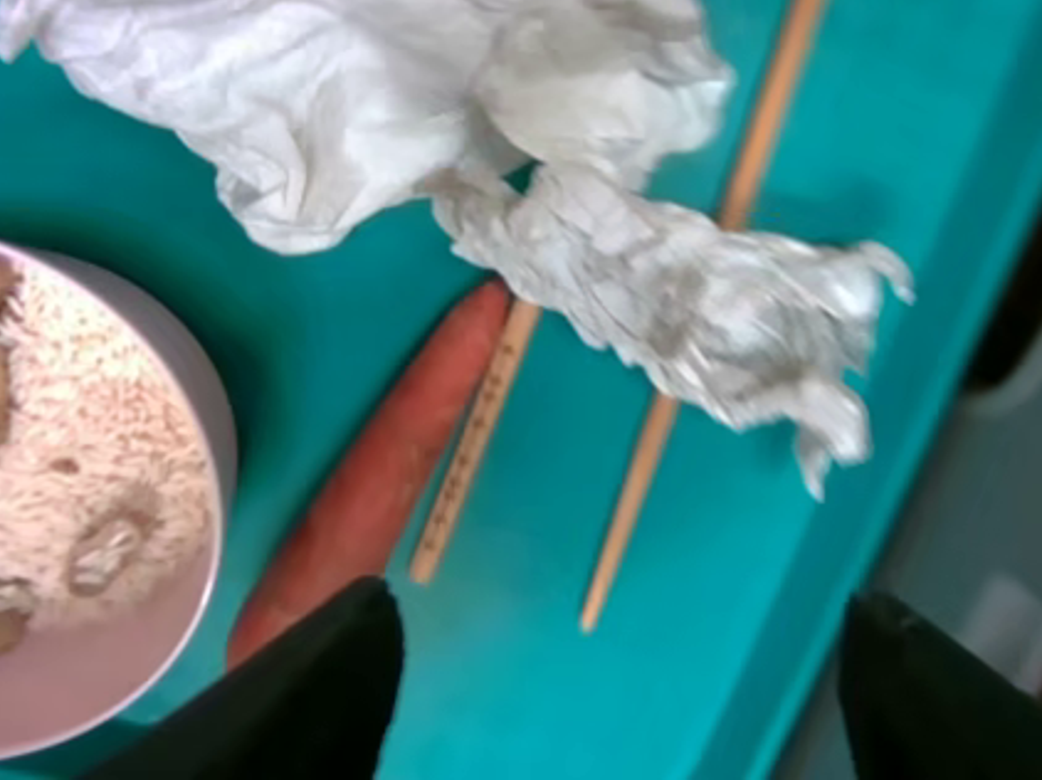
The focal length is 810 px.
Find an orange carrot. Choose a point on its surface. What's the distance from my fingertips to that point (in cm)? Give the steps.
Where the fingertips would meet: at (616, 622), depth ≈ 9.5 cm
Orange carrot: at (334, 554), depth ≈ 20.1 cm
Forward = object depth − fingertip depth = 20.1 − 9.5 = 10.6 cm
Right of the fingertips ≈ -7.2 cm
Down from the fingertips ≈ 2.0 cm
Distance = √(forward² + right² + down²) = √(10.6² + (-7.2)² + 2.0²) = 13.0 cm
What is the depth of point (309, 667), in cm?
7.0
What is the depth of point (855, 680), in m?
0.09
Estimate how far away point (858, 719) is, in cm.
9.1
